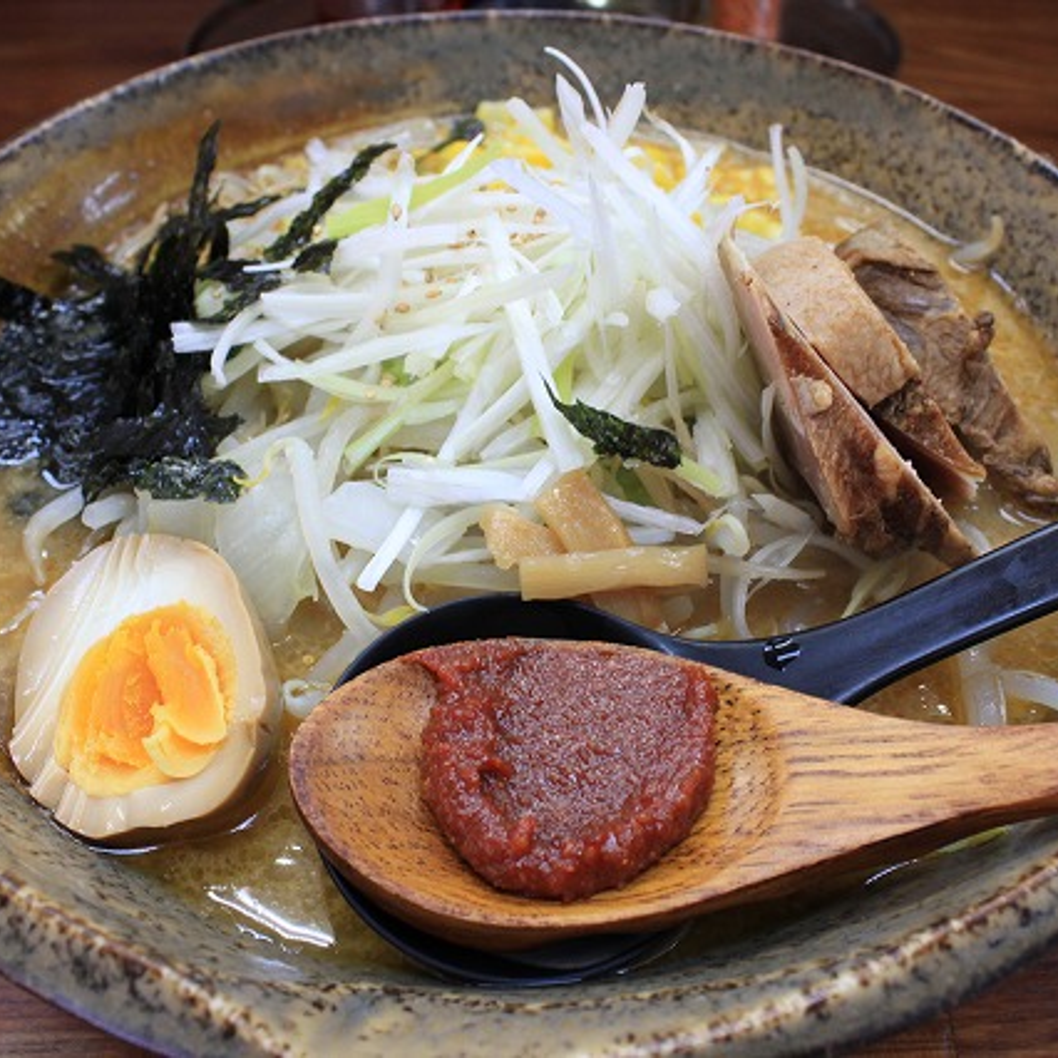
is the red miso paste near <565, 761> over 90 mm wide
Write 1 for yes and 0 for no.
0

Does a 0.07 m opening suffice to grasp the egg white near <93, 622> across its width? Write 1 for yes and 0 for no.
1

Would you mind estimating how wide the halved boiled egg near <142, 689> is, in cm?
4.0 cm.

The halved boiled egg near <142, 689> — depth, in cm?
25.0 cm.

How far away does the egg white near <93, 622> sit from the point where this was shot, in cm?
26.0 cm.

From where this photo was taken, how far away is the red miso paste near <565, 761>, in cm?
23.2 cm.

